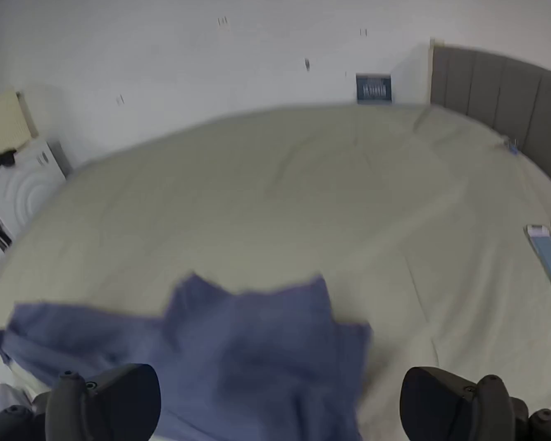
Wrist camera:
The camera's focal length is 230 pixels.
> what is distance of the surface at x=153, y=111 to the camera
approx. 1.065 m
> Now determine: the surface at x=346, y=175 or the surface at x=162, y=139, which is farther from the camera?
the surface at x=162, y=139
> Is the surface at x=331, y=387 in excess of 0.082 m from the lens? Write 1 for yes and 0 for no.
1
